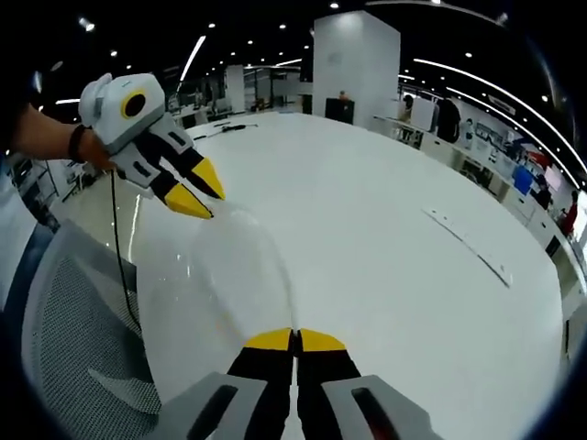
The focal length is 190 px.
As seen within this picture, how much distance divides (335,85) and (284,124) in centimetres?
180.3

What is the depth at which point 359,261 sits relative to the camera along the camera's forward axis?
274 millimetres

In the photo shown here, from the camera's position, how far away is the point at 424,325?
18.9 centimetres

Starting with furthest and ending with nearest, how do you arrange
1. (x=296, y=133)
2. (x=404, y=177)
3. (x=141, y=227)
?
(x=296, y=133) > (x=404, y=177) > (x=141, y=227)

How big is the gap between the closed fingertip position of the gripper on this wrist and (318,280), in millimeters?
124

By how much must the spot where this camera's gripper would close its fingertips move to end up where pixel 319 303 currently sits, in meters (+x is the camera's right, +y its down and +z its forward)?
(0.020, 0.029, 0.097)

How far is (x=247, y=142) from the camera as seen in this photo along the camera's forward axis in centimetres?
75.1

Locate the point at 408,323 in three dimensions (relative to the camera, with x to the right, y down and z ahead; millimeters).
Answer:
(145, 112, 195)

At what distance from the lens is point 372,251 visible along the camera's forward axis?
289 mm

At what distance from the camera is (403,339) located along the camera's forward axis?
180 millimetres

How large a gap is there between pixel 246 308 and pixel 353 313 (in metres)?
0.13

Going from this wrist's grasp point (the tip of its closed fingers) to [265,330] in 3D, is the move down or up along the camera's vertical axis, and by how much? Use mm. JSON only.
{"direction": "down", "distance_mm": 54}

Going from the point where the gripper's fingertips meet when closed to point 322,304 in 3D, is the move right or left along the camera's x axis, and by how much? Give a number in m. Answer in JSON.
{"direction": "right", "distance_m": 0.023}

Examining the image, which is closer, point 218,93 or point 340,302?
point 340,302

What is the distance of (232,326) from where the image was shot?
7.82 inches

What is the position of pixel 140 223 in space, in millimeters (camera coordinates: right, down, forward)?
(-354, -27, 342)

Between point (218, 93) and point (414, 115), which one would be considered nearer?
point (414, 115)

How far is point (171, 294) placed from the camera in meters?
0.22

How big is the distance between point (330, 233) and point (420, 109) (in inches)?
89.45

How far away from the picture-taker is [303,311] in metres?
0.22

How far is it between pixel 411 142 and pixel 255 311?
4327 mm

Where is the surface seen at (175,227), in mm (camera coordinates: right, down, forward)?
(-233, -14, 329)

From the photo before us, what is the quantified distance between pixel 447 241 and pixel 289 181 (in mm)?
385

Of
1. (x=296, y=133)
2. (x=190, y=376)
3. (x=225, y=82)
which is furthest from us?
(x=225, y=82)

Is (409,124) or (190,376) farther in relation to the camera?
(409,124)

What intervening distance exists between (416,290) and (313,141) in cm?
70.8

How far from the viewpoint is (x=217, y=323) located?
7.88 inches
